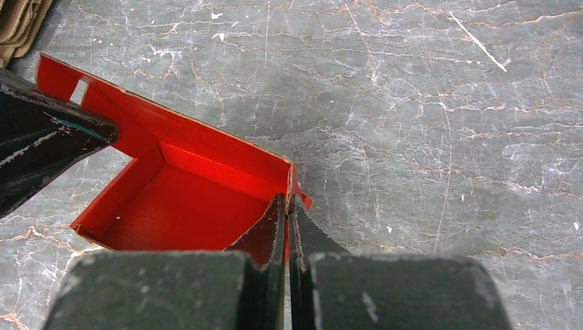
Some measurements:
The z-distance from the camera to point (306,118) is 9.5 in.
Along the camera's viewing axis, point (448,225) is 8.2 in out.
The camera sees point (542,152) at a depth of 8.4 in.
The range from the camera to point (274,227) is 3.9 in.
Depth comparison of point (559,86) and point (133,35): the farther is point (133,35).
